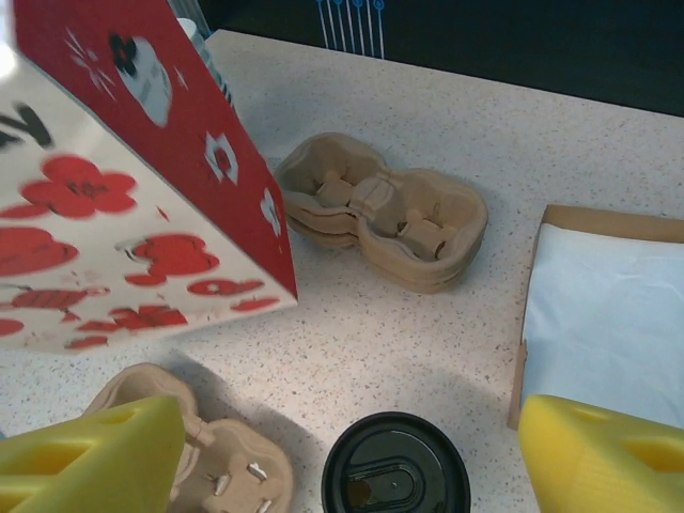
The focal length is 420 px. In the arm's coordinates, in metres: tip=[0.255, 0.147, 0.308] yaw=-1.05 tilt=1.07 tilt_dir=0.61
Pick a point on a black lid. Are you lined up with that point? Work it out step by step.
Black lid: pixel (392, 464)
Where the gripper would land, going straight down: (397, 496)
Offset right in the image: about -0.002 m
Offset up in the image: about 0.017 m
Image right, in the arm's axes = (cos(yaw), sin(yaw)) = (cos(-1.05), sin(-1.05)) = (0.498, -0.867)
Image up, in the arm's axes = (-sin(yaw), cos(yaw)) = (0.867, 0.498)
Move = offset right * image right + offset up * image up = -0.002 * (0.498, -0.867) + 0.017 * (0.867, 0.498) = (0.014, 0.010) m
New position = tip + move = (0.255, 0.147) + (0.014, 0.010) = (0.269, 0.157) m
Distance to move = sqrt(0.014^2 + 0.010^2) = 0.017 m
Lined up (within 0.02 m)? 0.017 < 0.02, so yes
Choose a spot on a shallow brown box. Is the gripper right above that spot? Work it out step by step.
Shallow brown box: pixel (609, 223)
Where the gripper would land, going straight down: (397, 496)
Offset right in the image: about 0.216 m
Offset up in the image: about 0.232 m
Image right, in the arm's axes = (cos(yaw), sin(yaw)) = (cos(-1.05), sin(-1.05)) = (0.498, -0.867)
Image up, in the arm's axes = (-sin(yaw), cos(yaw)) = (0.867, 0.498)
Move = offset right * image right + offset up * image up = 0.216 * (0.498, -0.867) + 0.232 * (0.867, 0.498) = (0.309, -0.072) m
New position = tip + move = (0.255, 0.147) + (0.309, -0.072) = (0.564, 0.075) m
Distance to move = sqrt(0.309^2 + (-0.072)^2) = 0.317 m
Lined up (within 0.02 m)? 0.317 >= 0.02, so no
